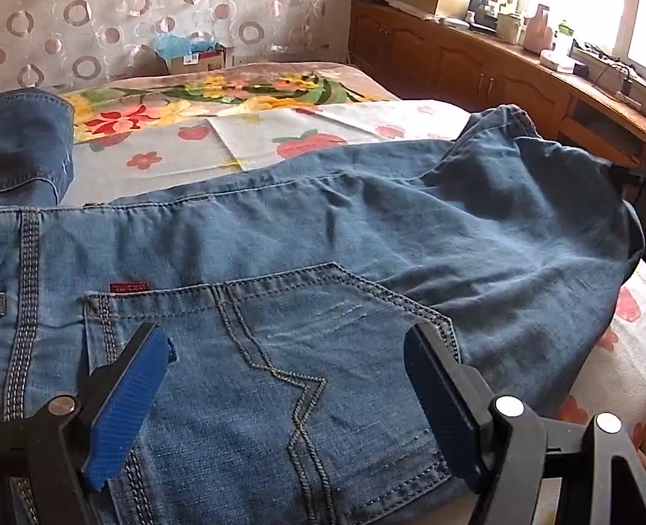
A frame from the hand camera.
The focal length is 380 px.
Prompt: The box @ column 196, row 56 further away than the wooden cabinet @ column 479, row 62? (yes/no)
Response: yes

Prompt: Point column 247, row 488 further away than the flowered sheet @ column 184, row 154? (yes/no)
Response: no

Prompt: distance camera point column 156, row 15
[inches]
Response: Close to 60.3 inches.

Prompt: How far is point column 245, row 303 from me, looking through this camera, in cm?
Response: Approximately 19.7 centimeters.

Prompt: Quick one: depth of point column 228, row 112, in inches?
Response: Roughly 42.8 inches.

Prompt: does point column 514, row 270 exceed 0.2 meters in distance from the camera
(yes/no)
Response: yes

